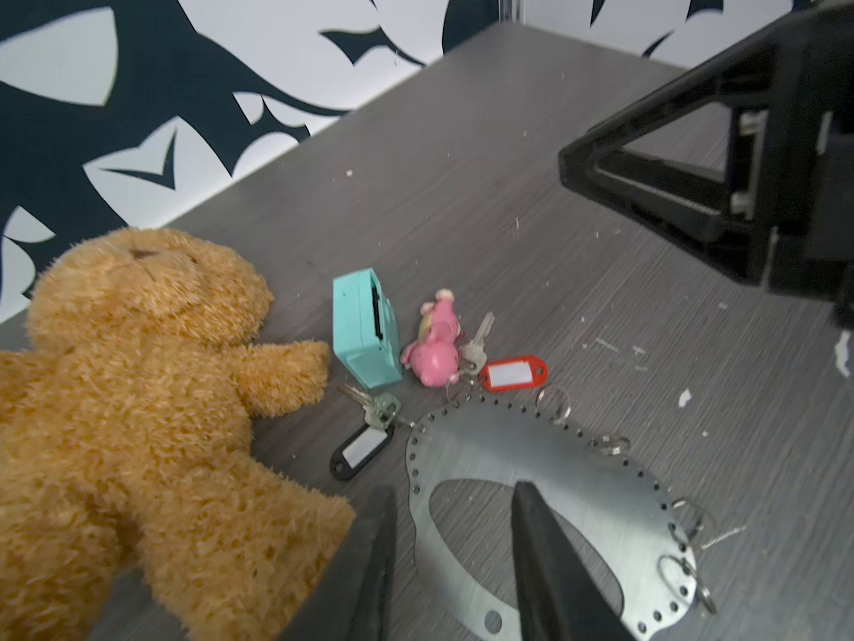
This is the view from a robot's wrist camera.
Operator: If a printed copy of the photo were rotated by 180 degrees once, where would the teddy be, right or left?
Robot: right
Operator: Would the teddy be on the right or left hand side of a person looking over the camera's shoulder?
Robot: left
